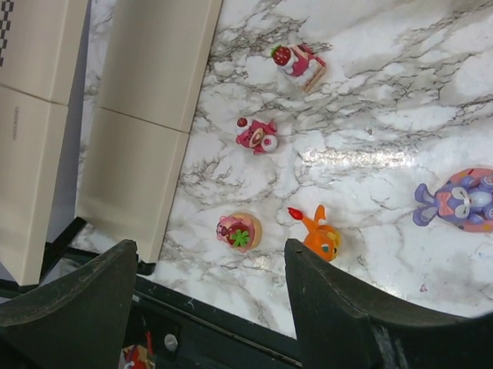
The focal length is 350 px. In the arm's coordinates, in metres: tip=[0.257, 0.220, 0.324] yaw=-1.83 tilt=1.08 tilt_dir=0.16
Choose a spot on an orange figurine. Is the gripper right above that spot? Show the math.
Orange figurine: pixel (319, 239)
Going straight down, the gripper lands at: (382, 230)
Gap right in the picture: about -0.054 m
Gap up in the picture: about -0.008 m
Picture right, in the arm's axes = (cos(yaw), sin(yaw)) = (cos(-1.83), sin(-1.83)) = (-0.256, -0.967)
Picture up, in the arm's axes = (-sin(yaw), cos(yaw)) = (0.967, -0.256)
Move = gap right * picture right + gap up * picture up = -0.054 * (-0.256, -0.967) + (-0.008) * (0.967, -0.256) = (0.006, 0.054) m
Target = tip + move = (0.257, 0.220) + (0.006, 0.054) = (0.263, 0.274) m
Distance to move = sqrt(0.006^2 + 0.054^2) = 0.054 m
Lined up (within 0.02 m)? 0.054 >= 0.02, so no
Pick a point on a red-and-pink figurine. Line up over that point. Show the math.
Red-and-pink figurine: pixel (257, 135)
Going straight down, the gripper lands at: (382, 230)
Gap right in the picture: about -0.135 m
Gap up in the picture: about 0.122 m
Picture right, in the arm's axes = (cos(yaw), sin(yaw)) = (cos(-1.83), sin(-1.83)) = (-0.256, -0.967)
Picture up, in the arm's axes = (-sin(yaw), cos(yaw)) = (0.967, -0.256)
Move = gap right * picture right + gap up * picture up = -0.135 * (-0.256, -0.967) + 0.122 * (0.967, -0.256) = (0.153, 0.099) m
Target = tip + move = (0.257, 0.220) + (0.153, 0.099) = (0.410, 0.319) m
Distance to move = sqrt(0.153^2 + 0.099^2) = 0.182 m
Lined up to begin with (within 0.02 m)? 0.182 >= 0.02, so no
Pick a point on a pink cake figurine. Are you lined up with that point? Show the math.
Pink cake figurine: pixel (296, 59)
Going straight down, the gripper lands at: (382, 230)
Gap right in the picture: about -0.071 m
Gap up in the picture: about 0.199 m
Picture right, in the arm's axes = (cos(yaw), sin(yaw)) = (cos(-1.83), sin(-1.83)) = (-0.256, -0.967)
Picture up, in the arm's axes = (-sin(yaw), cos(yaw)) = (0.967, -0.256)
Move = gap right * picture right + gap up * picture up = -0.071 * (-0.256, -0.967) + 0.199 * (0.967, -0.256) = (0.211, 0.018) m
Target = tip + move = (0.257, 0.220) + (0.211, 0.018) = (0.468, 0.238) m
Distance to move = sqrt(0.211^2 + 0.018^2) = 0.212 m
Lined up (within 0.02 m)? 0.212 >= 0.02, so no
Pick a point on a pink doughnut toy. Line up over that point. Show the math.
Pink doughnut toy: pixel (238, 231)
Going straight down, the gripper lands at: (382, 230)
Gap right in the picture: about -0.164 m
Gap up in the picture: about 0.000 m
Picture right, in the arm's axes = (cos(yaw), sin(yaw)) = (cos(-1.83), sin(-1.83)) = (-0.256, -0.967)
Picture up, in the arm's axes = (-sin(yaw), cos(yaw)) = (0.967, -0.256)
Move = gap right * picture right + gap up * picture up = -0.164 * (-0.256, -0.967) + 0.000 * (0.967, -0.256) = (0.042, 0.159) m
Target = tip + move = (0.257, 0.220) + (0.042, 0.159) = (0.299, 0.379) m
Distance to move = sqrt(0.042^2 + 0.159^2) = 0.164 m
Lined up to begin with (within 0.02 m)? 0.164 >= 0.02, so no
